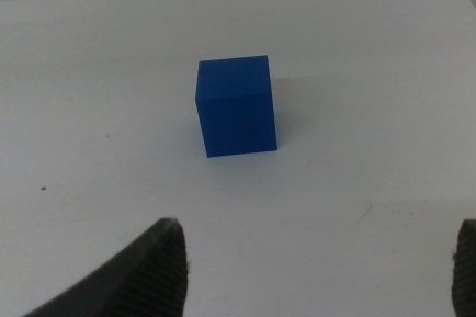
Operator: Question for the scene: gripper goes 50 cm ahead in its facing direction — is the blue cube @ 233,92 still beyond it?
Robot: No.
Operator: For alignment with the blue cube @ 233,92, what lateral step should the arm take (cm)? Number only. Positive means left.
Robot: 4.7
